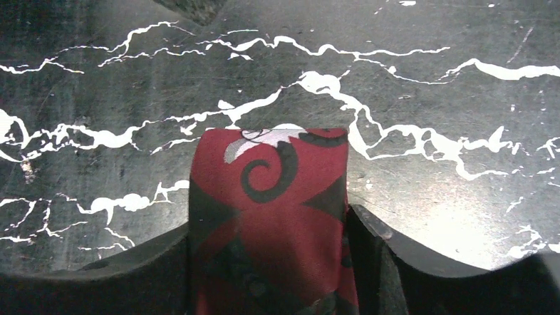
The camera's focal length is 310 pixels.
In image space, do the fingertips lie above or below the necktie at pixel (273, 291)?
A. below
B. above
B
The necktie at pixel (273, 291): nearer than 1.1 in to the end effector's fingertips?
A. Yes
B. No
B
